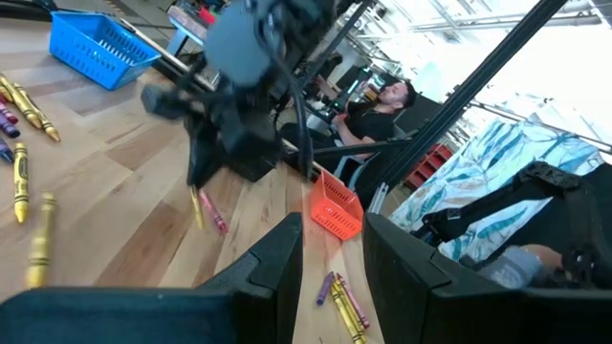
<question>Tell me the sideways distance I'd have to cover to line up with the red crayon at (222, 225). Round it.</question>
<answer>12 cm to the left</answer>
<question>Tell me the sideways distance I'd have to cover to line up with the yellow crayon at (22, 200). Round it.</question>
<answer>24 cm to the left</answer>
<question>Moving forward 12 cm along where it's aimed, does the hand stay short of the red crayon at (222, 225)? Write 1 for yes and 0 for no.</question>
<answer>1</answer>
<question>Approach-axis distance from fingertips to the yellow crayon at (22, 200), please. Round it.</question>
<answer>about 13 cm</answer>
